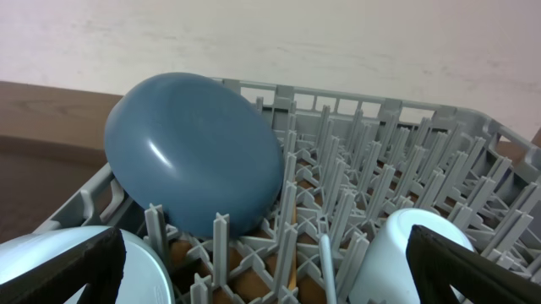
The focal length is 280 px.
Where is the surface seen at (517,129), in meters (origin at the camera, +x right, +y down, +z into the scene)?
(0.541, -0.046, 0.588)

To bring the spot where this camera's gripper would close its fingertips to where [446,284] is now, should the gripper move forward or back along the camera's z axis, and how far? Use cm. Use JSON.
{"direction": "back", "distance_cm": 2.0}

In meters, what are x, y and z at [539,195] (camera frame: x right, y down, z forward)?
(0.299, 0.049, 0.300)

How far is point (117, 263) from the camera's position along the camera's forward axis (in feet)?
0.29

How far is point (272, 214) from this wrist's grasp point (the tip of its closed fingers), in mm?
230

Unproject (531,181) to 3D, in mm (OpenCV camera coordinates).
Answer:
(337, 39, 348)

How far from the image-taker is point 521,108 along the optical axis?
566mm

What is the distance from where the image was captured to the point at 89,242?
0.08 meters

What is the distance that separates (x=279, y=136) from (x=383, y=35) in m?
0.28

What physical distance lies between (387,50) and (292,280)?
47.7 centimetres

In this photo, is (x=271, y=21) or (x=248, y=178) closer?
(x=248, y=178)

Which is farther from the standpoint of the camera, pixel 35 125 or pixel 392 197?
pixel 35 125

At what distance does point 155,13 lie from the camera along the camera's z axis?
0.54 m

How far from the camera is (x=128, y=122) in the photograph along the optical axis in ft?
0.77

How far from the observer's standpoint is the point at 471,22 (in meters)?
0.50

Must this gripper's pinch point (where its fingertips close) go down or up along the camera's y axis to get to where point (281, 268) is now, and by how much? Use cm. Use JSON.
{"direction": "down", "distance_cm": 6.3}

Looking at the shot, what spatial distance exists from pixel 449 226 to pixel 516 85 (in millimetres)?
540

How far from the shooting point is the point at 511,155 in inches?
15.50

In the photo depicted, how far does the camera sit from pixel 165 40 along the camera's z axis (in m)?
0.56

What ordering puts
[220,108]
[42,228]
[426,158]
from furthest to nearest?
1. [426,158]
2. [220,108]
3. [42,228]

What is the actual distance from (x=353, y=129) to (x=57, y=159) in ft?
1.51

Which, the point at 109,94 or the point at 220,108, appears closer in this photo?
the point at 220,108

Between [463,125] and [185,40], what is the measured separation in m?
0.54

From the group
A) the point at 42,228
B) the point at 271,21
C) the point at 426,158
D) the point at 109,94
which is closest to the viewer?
the point at 42,228

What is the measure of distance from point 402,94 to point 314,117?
8.92 inches

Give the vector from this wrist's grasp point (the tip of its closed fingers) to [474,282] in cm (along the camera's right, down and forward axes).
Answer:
(5.0, -0.3, -3.0)

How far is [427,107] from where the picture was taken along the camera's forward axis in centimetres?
45.9
